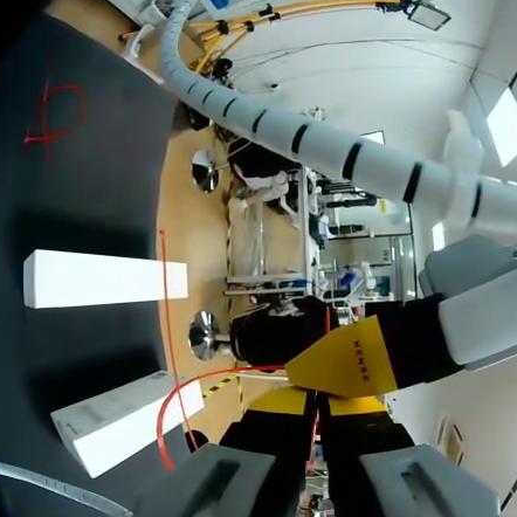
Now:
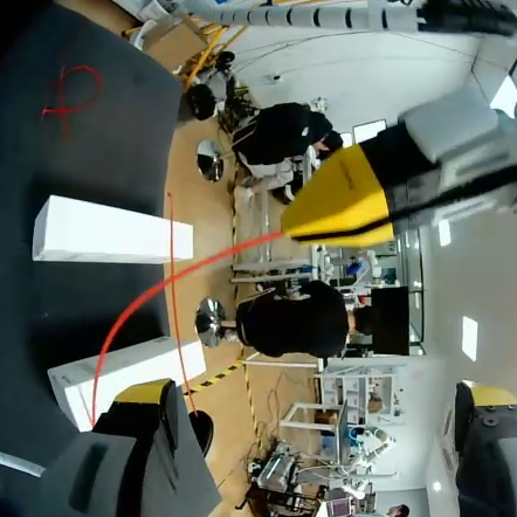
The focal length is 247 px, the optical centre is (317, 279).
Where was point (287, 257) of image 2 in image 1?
[281, 269]
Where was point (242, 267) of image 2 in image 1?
[236, 279]
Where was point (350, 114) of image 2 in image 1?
[347, 123]
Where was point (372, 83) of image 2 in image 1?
[370, 93]
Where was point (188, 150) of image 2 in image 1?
[183, 160]
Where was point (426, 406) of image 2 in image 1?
[419, 415]
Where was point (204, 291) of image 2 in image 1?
[197, 304]
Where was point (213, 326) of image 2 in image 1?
[207, 340]
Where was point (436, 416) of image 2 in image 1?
[430, 426]
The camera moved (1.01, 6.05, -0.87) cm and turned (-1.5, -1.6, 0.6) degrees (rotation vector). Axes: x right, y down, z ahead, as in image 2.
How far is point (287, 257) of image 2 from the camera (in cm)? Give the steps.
Match in image 1: (281, 269)
Lens distortion: small
Corrected for the turn = (281, 269) rotated by (1.5, 1.6, -0.6) degrees = (288, 263)
Disparity in y = 263 - 257 = 6 px, too small to triangulate
Depth ~ 345.0 cm
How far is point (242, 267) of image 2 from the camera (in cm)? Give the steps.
Match in image 1: (236, 279)
Lens distortion: small
Corrected for the turn = (236, 279) rotated by (1.5, 1.6, -0.6) degrees = (244, 273)
Disparity in y = 273 - 267 = 6 px, too small to triangulate
Depth ~ 204.2 cm
